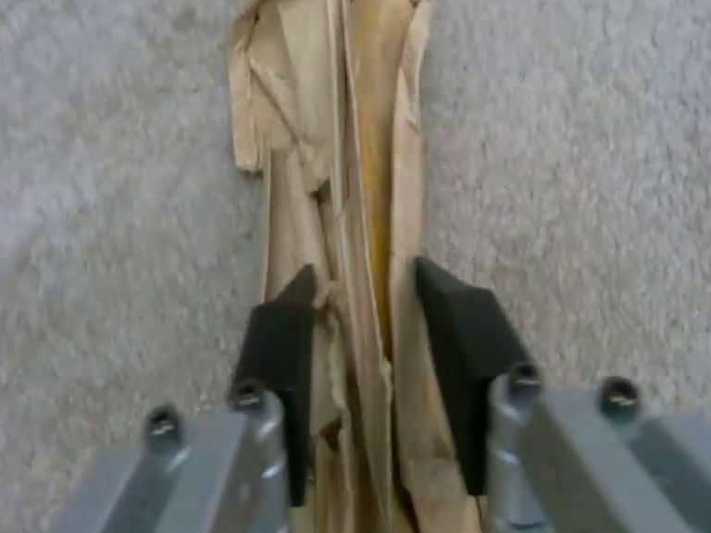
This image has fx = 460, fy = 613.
true distance the paper at pixel 353,222 to pixel 551,266: 2.9 in.
depth reading for the paper at pixel 353,222: 5.3 in.
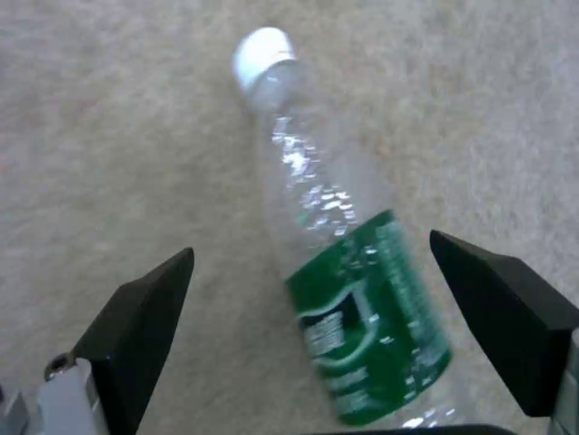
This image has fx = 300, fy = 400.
true distance pixel 462,336 to the bottle at pixel 355,302: 4.3 in.
depth reading for the bottle at pixel 355,302: 4.7 in.
